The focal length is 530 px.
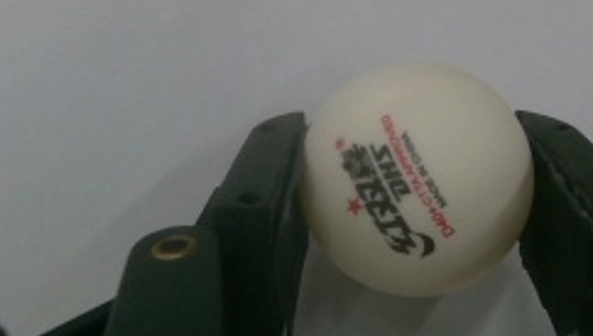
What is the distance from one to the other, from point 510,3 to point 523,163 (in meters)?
0.094

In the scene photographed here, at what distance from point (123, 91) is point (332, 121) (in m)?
0.076

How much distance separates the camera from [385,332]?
107 millimetres

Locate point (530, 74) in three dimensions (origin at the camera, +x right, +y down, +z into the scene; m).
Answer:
(0.063, -0.025, 0.135)

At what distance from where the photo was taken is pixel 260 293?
0.241 ft

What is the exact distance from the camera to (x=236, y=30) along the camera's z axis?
138 mm

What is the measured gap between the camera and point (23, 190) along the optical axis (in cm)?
11.8

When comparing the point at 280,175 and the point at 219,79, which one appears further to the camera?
the point at 219,79

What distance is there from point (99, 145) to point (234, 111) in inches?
1.19

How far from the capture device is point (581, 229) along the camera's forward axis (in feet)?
0.212

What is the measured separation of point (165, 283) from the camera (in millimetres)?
64

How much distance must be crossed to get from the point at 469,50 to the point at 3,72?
4.53 inches

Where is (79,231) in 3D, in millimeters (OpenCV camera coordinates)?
(-43, 13, 115)

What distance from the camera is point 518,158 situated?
0.069 metres

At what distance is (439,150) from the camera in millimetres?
63

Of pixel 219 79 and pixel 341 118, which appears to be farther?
pixel 219 79

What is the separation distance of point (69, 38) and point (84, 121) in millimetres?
25

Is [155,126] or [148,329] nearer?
[148,329]

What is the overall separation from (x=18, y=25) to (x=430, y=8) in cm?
10.6

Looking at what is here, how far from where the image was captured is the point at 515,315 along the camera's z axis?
0.356ft

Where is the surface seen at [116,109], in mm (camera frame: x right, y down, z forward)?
(-41, -14, 127)
